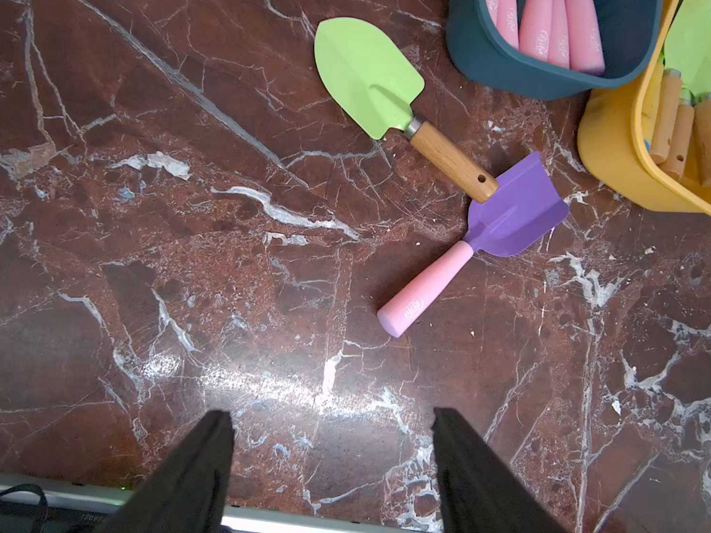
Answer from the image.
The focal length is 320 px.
Operator: If we cropped this photo down to only its right half, would the purple shovel still be in it?
Robot: yes
Operator: Scanning this image left to right, as in English, would you reach the purple shovel after or before the centre?
Robot: after
Operator: Going by the picture, should the yellow box at (x=616, y=162) be shifted right or left to make it less off-centre?
Robot: left
